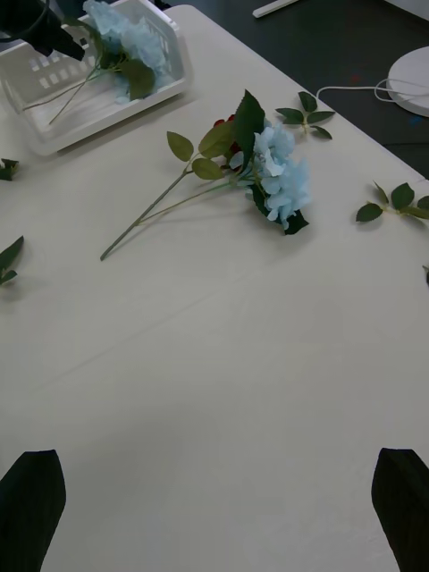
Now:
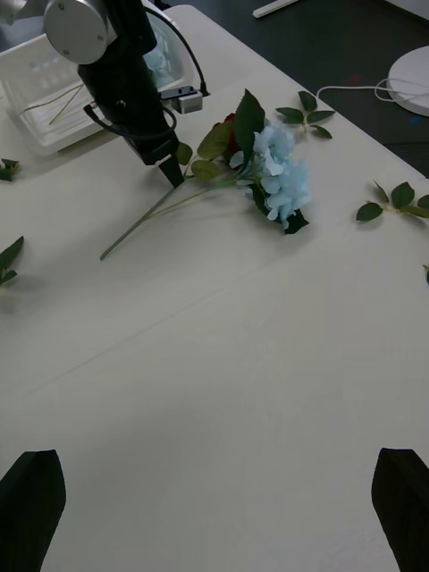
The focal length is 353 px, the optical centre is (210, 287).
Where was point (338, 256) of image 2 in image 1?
[338, 256]
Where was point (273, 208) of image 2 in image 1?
[273, 209]
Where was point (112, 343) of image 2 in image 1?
[112, 343]
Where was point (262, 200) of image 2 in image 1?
[262, 201]
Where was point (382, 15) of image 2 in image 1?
[382, 16]
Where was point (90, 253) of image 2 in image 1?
[90, 253]
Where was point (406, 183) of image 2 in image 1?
[405, 184]
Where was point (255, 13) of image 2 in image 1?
[255, 13]
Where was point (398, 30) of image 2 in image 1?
[397, 31]
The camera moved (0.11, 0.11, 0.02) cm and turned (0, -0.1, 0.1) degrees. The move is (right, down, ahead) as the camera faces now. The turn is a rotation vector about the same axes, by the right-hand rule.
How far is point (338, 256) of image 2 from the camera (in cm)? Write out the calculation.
Match in image 1: (338, 256)
Lens distortion: small
Without the rotation = (338, 256) rotated by (0, 0.1, -0.1) degrees = (339, 256)
Shift in x = 339 - 338 = 1 px, too small to triangulate
Depth: about 50.0 cm
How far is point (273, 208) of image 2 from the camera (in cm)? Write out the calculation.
Match in image 1: (273, 209)
Lens distortion: small
Without the rotation = (273, 209) rotated by (0, 0.1, -0.1) degrees = (273, 209)
Shift in y = 209 - 208 = 1 px, too small to triangulate
Depth: about 50.7 cm
